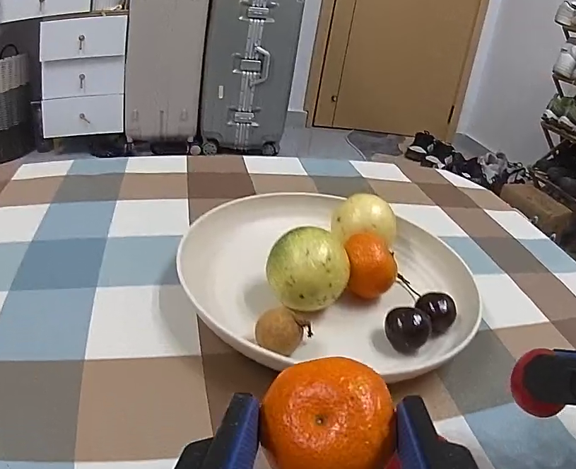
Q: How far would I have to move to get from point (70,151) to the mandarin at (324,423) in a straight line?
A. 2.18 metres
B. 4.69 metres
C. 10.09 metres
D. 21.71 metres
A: A. 2.18 metres
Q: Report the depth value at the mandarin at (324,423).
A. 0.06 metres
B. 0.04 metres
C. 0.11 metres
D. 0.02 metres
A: C. 0.11 metres
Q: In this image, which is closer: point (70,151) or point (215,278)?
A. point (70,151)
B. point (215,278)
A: B. point (215,278)
